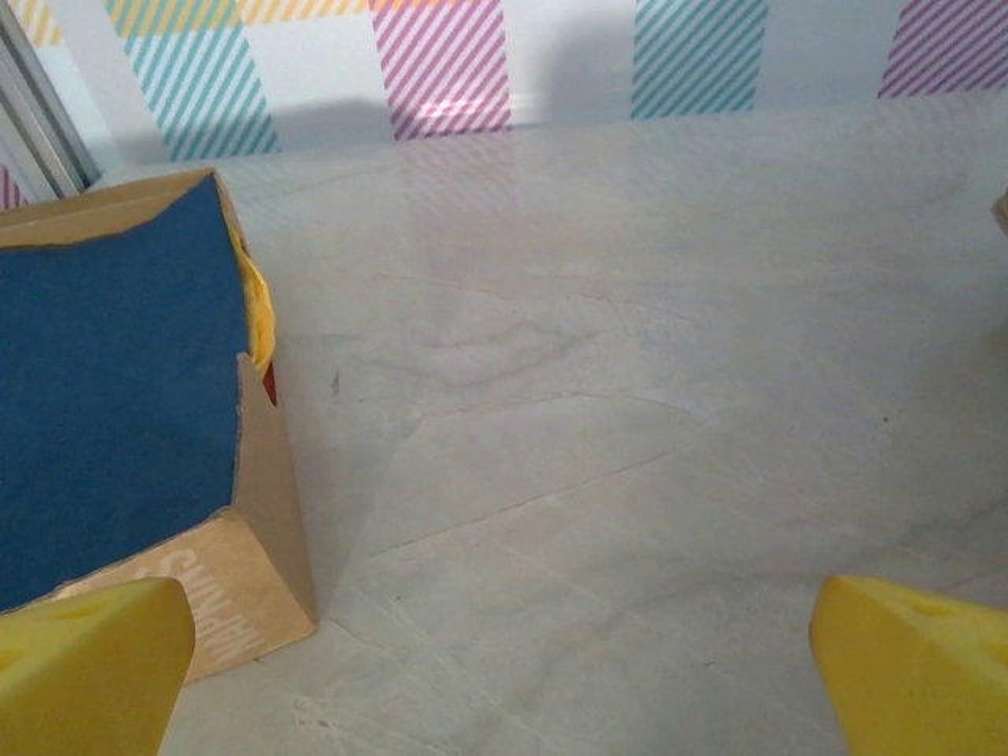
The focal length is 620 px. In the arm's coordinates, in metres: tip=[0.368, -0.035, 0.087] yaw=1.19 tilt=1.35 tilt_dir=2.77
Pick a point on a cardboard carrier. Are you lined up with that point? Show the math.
Cardboard carrier: pixel (240, 566)
Spot straight below the gripper: below the picture
Offset right in the picture ≈ -0.060 m
Offset up in the picture ≈ 0.032 m
Picture right, in the arm's axes = (cos(yaw), sin(yaw)) = (cos(1.19), sin(1.19)) = (0.372, 0.928)
Picture up, in the arm's axes = (-sin(yaw), cos(yaw)) = (-0.928, 0.372)
Move = offset right × picture right + offset up × picture up = -0.060 × (0.372, 0.928) + 0.032 × (-0.928, 0.372) = (-0.052, -0.044) m
New position = tip + move = (0.368, -0.035) + (-0.052, -0.044) = (0.316, -0.079) m
Length of the move = √((-0.052)² + (-0.044)²) = 0.068 m
Lined up (within 0.02 m)? 0.068 ≥ 0.02, so no
